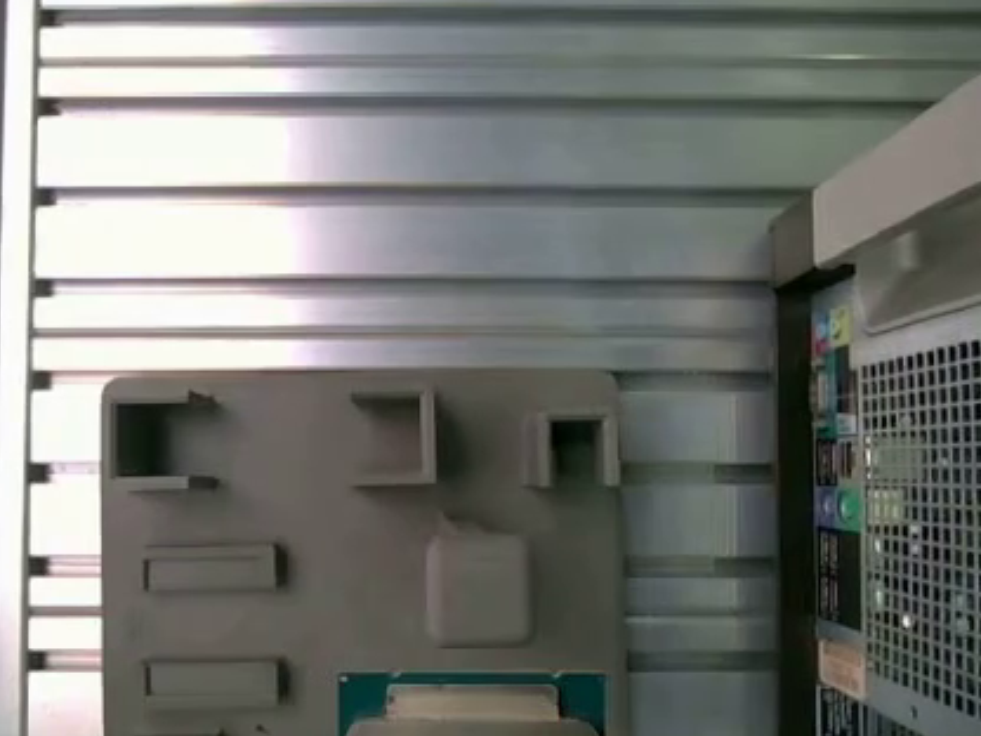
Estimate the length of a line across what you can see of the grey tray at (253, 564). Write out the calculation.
Physical size ~ 21.5 cm
Edges: (106, 627), (622, 618)
Size in the image = sqrt((622 - 106)**2 + (627 - 618)**2) = 516 px
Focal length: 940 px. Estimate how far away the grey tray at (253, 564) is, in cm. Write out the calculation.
Depth = focal length * physical size / size in the image = 940 * 21.5 / 516 = 39.2 cm
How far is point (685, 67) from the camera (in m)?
0.403
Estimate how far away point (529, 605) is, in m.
0.252
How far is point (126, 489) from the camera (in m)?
0.353
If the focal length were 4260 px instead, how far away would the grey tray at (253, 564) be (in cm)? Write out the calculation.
Depth = focal length * physical size / size in the image = 4260 * 21.5 / 516 = 177.5 cm
